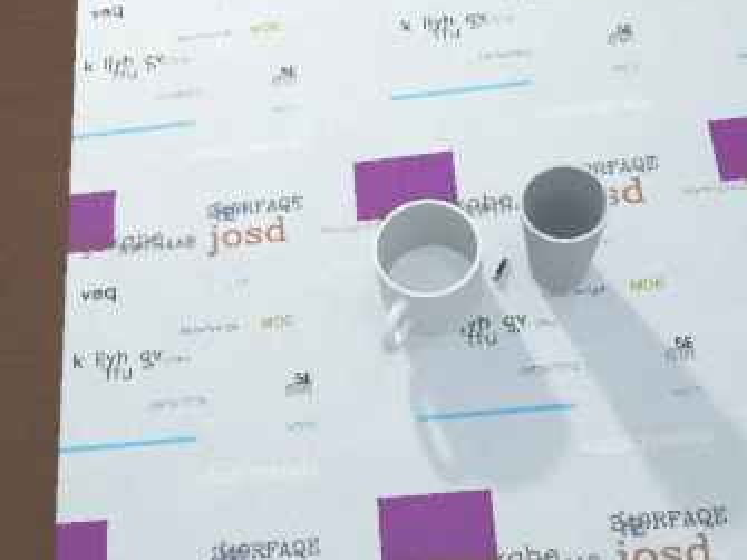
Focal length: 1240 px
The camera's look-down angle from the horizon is 64°.
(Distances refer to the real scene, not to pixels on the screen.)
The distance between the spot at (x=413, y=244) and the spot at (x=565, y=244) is 16.0 centimetres.
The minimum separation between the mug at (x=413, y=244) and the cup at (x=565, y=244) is 3.3 centimetres.
